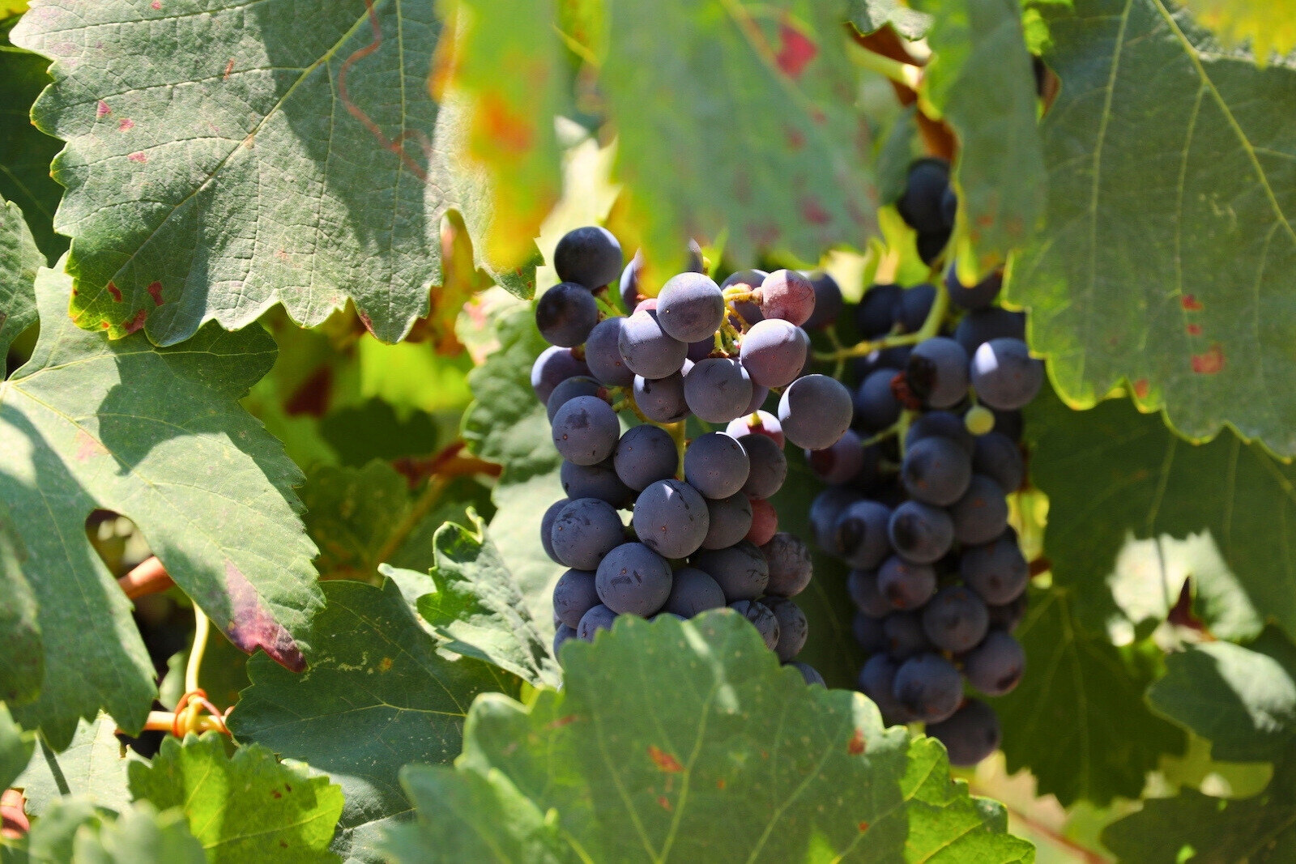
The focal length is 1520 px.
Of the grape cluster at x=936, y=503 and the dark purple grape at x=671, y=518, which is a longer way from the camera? The grape cluster.
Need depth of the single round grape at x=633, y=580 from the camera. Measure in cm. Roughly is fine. 27 centimetres.
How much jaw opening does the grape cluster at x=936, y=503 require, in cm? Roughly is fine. 5 centimetres.
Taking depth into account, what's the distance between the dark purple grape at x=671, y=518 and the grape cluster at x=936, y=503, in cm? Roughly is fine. 8 centimetres.
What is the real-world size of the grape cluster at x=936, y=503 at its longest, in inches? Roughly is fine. 5 inches.
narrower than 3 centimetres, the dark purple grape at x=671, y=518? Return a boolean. True
